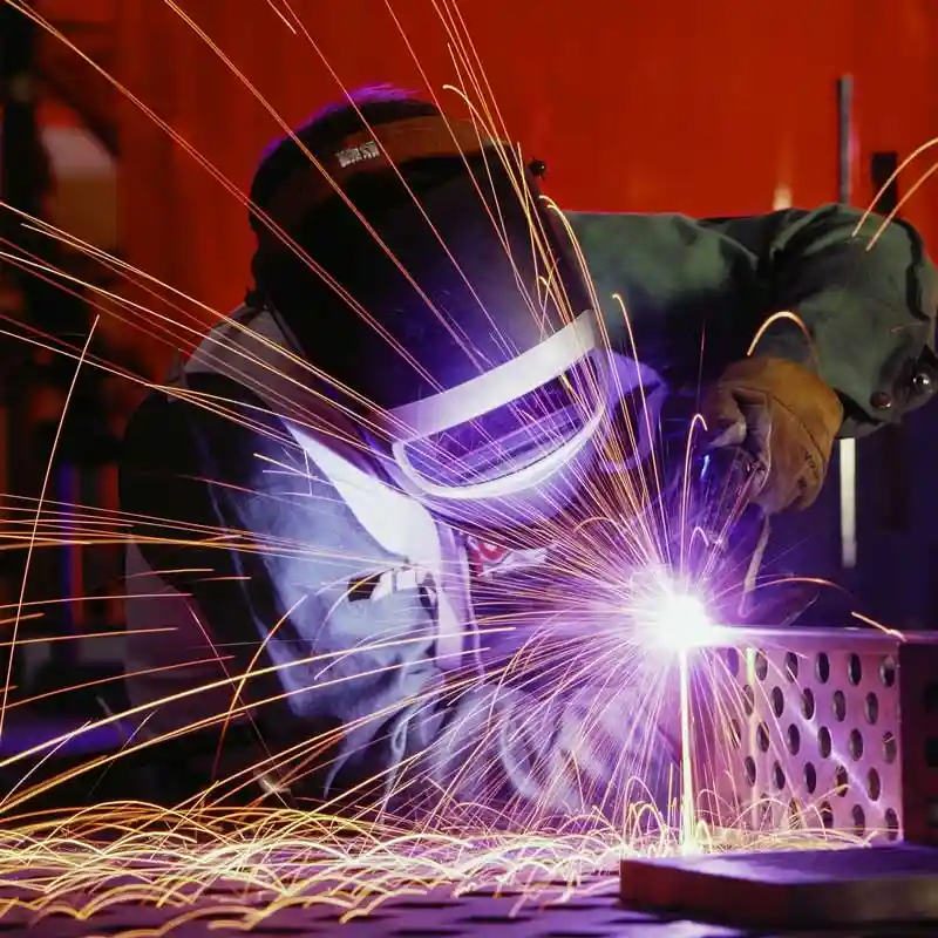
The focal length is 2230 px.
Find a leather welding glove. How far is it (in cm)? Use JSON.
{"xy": [776, 427], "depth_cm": 158.1}
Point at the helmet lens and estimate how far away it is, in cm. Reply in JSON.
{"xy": [509, 433], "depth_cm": 162.8}
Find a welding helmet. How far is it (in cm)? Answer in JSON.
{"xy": [451, 324], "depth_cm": 162.1}
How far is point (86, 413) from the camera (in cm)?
191.0
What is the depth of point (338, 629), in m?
1.864
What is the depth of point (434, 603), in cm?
188.0
